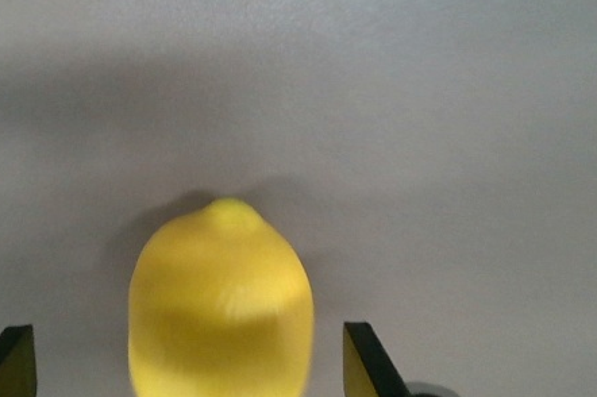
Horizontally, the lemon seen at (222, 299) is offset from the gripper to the right.
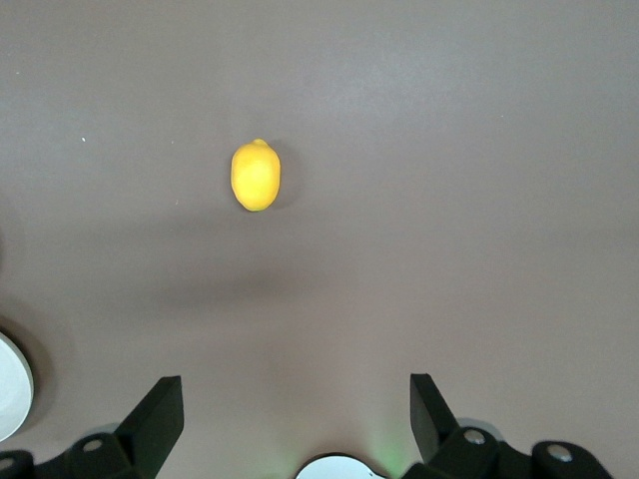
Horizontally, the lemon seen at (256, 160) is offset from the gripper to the left.
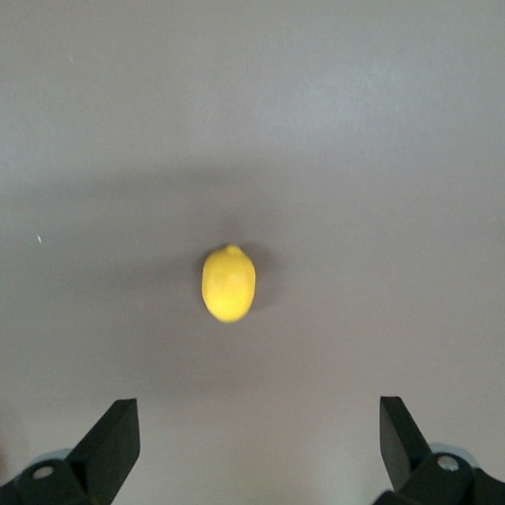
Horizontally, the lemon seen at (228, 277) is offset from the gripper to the left.
